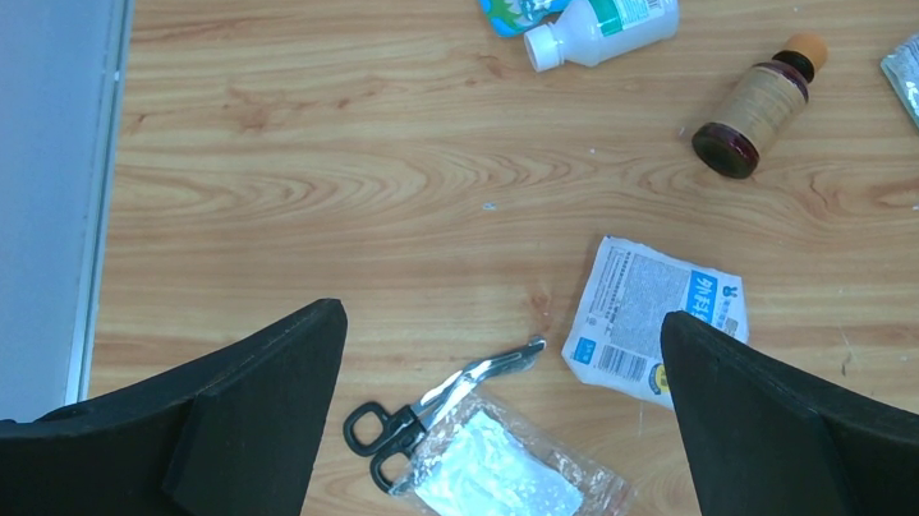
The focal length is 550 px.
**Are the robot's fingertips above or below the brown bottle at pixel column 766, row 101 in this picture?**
In the picture, the robot's fingertips are below the brown bottle at pixel column 766, row 101.

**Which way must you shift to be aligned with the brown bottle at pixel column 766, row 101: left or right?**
Horizontally, the brown bottle at pixel column 766, row 101 is offset from the gripper to the right.

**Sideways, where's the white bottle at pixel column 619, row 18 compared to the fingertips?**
To be in line with the white bottle at pixel column 619, row 18, the fingertips should slide 72mm right.

